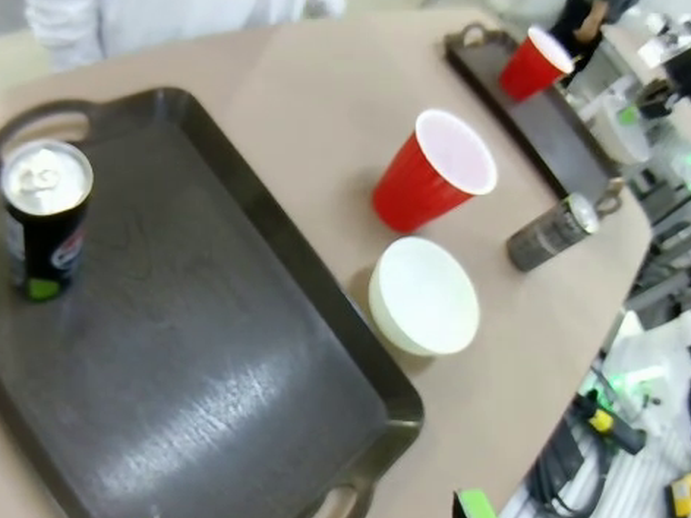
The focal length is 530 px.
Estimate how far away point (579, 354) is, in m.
0.61
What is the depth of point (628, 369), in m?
0.89
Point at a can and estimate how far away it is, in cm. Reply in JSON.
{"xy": [46, 177], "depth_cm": 27.7}
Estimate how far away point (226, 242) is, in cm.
45.3
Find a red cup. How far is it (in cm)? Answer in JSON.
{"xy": [442, 167], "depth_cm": 48.3}
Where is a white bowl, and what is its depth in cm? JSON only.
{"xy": [423, 299], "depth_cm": 46.7}
